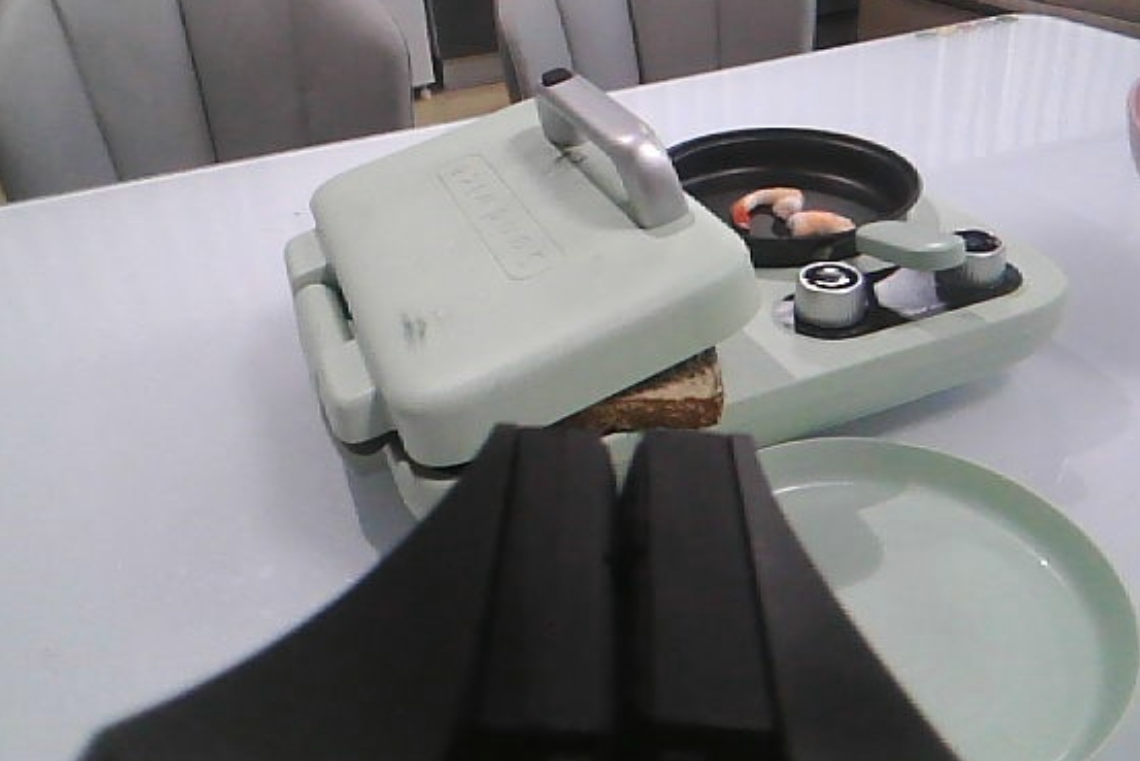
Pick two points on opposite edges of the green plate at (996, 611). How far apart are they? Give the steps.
Physical span ≈ 15.6 cm
Edge pixels: (864, 439), (1098, 745)
Span in pixels = √((1098 − 864)² + (745 − 439)²) = 385 px
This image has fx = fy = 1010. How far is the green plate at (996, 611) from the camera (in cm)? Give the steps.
Depth = focal length × physical span / span in pixels = 1010 × 15.6 / 385 = 40.9 cm
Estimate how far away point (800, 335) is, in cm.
47.9
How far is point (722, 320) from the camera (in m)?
0.419
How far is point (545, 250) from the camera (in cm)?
45.3
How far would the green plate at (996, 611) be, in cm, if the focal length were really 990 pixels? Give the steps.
Depth = focal length × physical span / span in pixels = 990 × 15.6 / 385 = 40.1 cm
